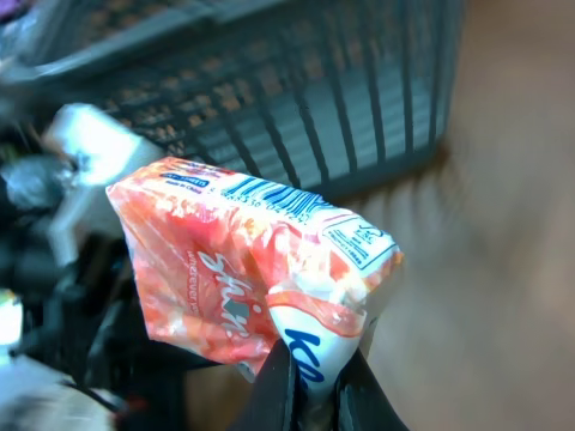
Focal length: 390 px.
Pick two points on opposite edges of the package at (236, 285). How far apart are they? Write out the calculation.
Actual size ≈ 5.6 cm
Edges: (215, 359), (266, 181)
Size in pixels = √((266 - 215)² + (359 - 181)²) = 185 px
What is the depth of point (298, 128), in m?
0.40
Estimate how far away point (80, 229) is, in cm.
21.5
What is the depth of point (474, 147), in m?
0.48
